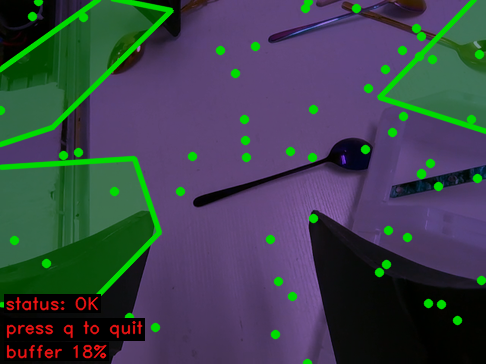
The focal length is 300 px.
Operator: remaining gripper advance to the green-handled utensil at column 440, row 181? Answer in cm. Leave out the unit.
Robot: 10.1
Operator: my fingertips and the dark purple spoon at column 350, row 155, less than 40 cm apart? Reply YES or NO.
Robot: YES
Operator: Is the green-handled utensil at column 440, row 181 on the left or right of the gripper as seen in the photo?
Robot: right
